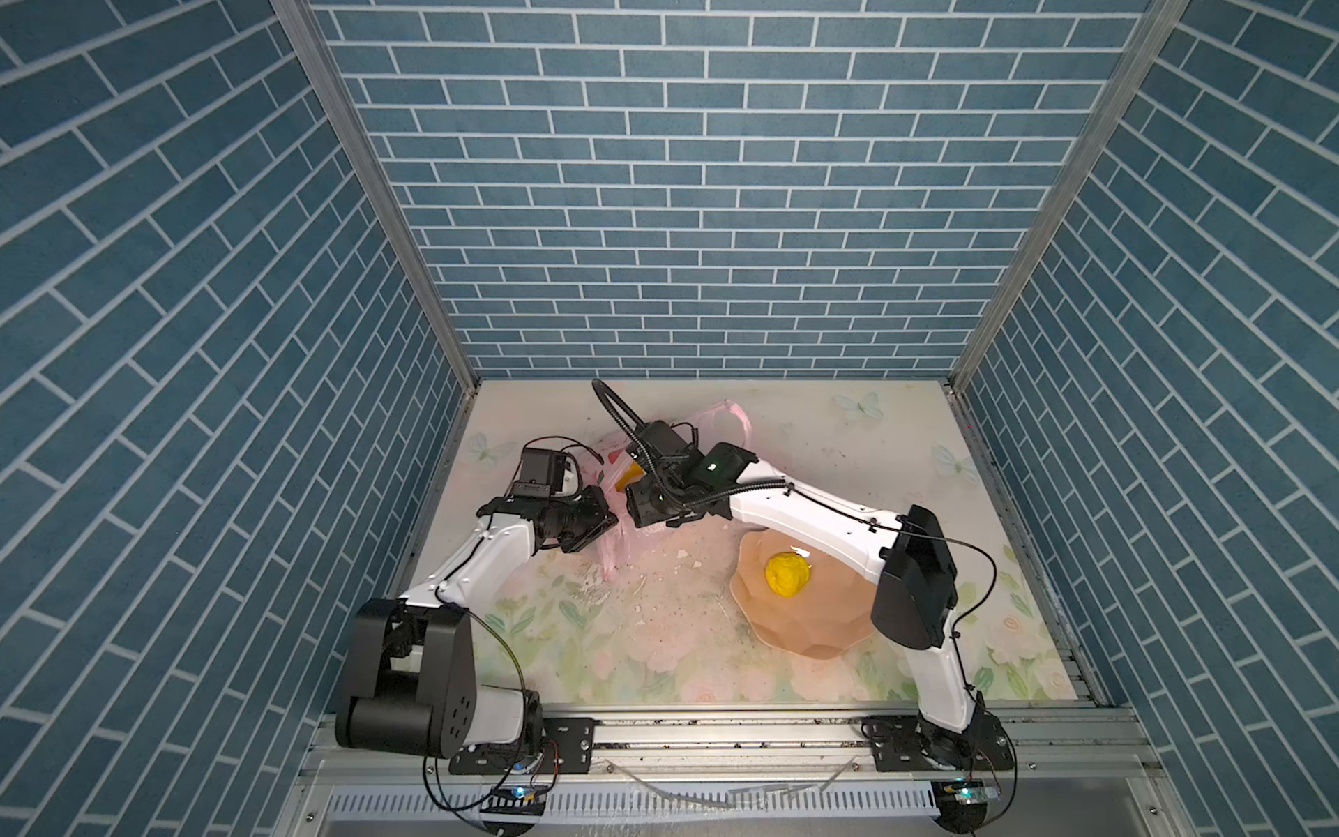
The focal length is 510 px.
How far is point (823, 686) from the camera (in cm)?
81.0
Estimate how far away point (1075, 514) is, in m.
0.904
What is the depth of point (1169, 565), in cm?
72.2
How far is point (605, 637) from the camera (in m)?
0.857
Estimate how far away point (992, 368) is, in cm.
115.7
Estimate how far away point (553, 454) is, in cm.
73.0
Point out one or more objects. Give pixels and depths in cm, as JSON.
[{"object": "yellow fake fruit", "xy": [789, 572], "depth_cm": 86.4}, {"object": "pink scalloped bowl", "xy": [766, 610], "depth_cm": 88.1}, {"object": "aluminium base rail", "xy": [757, 748], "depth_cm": 76.6}]
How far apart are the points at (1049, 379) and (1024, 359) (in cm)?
9.7
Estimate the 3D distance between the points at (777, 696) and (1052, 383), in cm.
74.9
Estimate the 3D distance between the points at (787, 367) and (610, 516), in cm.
64.4
